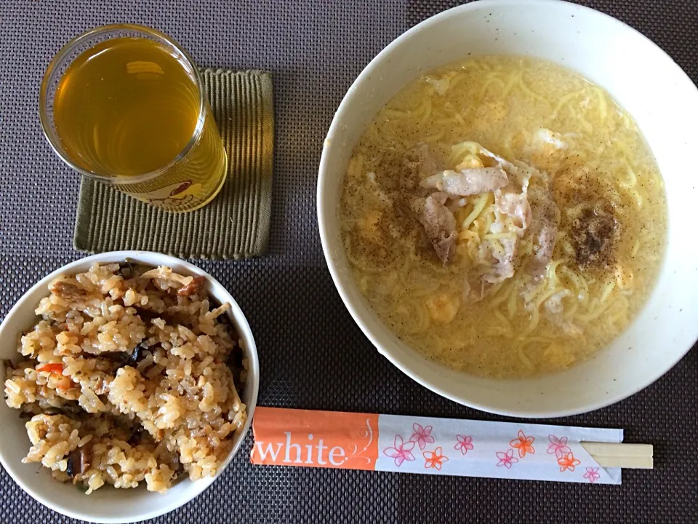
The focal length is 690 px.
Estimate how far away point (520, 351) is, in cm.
32.8
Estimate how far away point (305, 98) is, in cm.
37.1
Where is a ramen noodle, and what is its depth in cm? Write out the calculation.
Location: (504, 217)
Edge pixels: (362, 139), (648, 294)
Apparent size = √((648 − 362)² + (294 − 139)²) = 325 px
Actual size ≈ 15.6 cm
Distance = focal length × actual size / apparent size = 690 × 15.6 / 325 = 33.1 cm
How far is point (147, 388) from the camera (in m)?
0.304
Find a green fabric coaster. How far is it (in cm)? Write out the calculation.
Location: (214, 219)
Edge pixels: (91, 252), (273, 126)
Apparent size = √((273 − 91)² + (252 − 126)²) = 221 px
Actual size ≈ 11.4 cm
Distance = focal length × actual size / apparent size = 690 × 11.4 / 221 = 35.6 cm
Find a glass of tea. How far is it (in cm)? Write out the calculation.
Location: (134, 116)
Edge pixels: (62, 48), (215, 195)
Apparent size = √((215 − 62)² + (195 − 48)²) = 212 px
Actual size ≈ 9.6 cm
Distance = focal length × actual size / apparent size = 690 × 9.6 / 212 = 31.2 cm
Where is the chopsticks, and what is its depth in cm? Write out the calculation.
Location: (621, 455)
Edge pixels: (582, 446), (653, 458)
Apparent size = √((653 − 582)² + (458 − 446)²) = 72 px
Actual size ≈ 3.6 cm
Distance = focal length × actual size / apparent size = 690 × 3.6 / 72 = 34.5 cm
